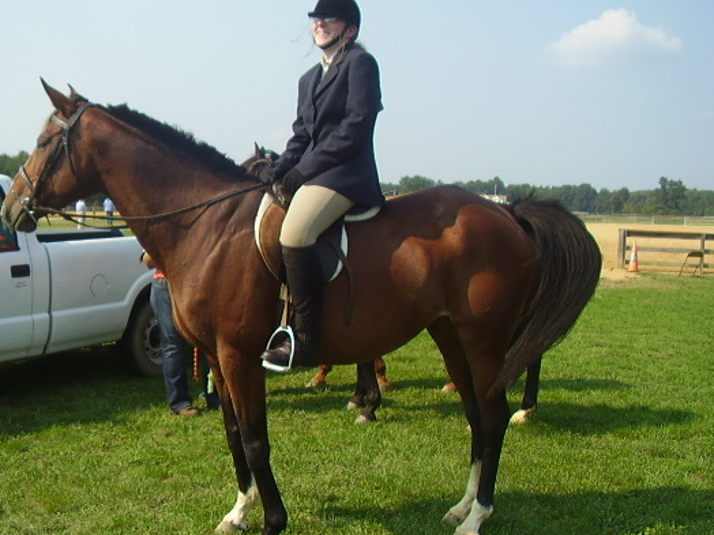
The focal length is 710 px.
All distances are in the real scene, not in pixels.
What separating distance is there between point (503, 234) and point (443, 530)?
1858 mm

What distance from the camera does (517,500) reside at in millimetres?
4848

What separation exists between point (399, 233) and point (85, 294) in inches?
172

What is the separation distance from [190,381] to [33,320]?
202 cm

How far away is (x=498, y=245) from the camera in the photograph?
432cm

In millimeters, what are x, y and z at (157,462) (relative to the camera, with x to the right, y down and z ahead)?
(-1558, 1520, 5471)

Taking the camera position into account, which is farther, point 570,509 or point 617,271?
point 617,271

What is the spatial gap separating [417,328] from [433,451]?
1889 mm

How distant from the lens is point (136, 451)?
5.66m

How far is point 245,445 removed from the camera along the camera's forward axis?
159 inches

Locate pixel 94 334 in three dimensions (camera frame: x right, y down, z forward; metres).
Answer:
(-2.77, 0.70, 7.41)

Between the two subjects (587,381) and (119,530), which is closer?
(119,530)

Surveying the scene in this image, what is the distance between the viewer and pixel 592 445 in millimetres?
6010

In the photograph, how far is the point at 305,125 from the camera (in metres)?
4.27

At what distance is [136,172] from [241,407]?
149 centimetres

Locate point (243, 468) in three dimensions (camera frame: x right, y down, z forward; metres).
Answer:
(-0.71, 1.27, 4.42)

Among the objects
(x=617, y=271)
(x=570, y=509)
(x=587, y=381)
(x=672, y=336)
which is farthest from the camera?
(x=617, y=271)

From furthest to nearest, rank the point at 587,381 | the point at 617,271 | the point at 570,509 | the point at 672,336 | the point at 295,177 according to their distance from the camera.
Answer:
the point at 617,271, the point at 672,336, the point at 587,381, the point at 570,509, the point at 295,177

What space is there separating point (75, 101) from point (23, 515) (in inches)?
103

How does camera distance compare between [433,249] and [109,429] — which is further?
[109,429]

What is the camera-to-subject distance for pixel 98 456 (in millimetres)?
5542

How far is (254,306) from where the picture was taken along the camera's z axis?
3.91 m

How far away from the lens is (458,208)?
14.3 feet
